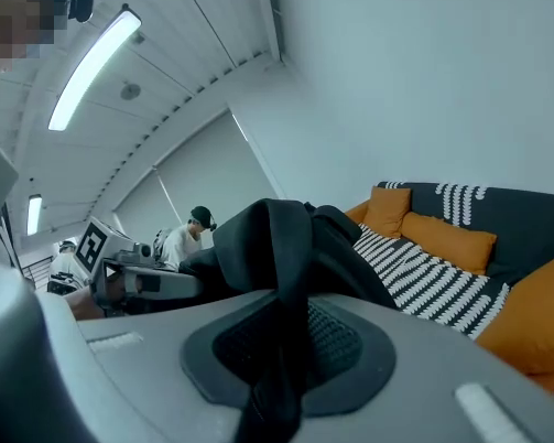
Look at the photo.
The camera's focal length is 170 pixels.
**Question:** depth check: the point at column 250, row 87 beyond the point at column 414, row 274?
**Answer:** yes

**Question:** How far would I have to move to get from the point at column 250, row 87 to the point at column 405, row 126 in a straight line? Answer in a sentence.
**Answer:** Taking depth into account, the point at column 250, row 87 and the point at column 405, row 126 are 2.29 m apart.

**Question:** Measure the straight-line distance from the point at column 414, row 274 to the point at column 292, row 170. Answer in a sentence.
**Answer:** The point at column 414, row 274 and the point at column 292, row 170 are 1.95 m apart.

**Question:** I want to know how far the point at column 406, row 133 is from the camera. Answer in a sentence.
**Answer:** The point at column 406, row 133 is at a depth of 0.79 m.

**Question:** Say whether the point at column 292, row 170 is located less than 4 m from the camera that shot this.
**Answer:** yes

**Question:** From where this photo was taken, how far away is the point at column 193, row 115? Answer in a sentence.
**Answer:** The point at column 193, row 115 lies at roughly 2.30 m from the camera.

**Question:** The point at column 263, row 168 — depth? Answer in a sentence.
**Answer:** The point at column 263, row 168 lies at roughly 2.35 m from the camera.

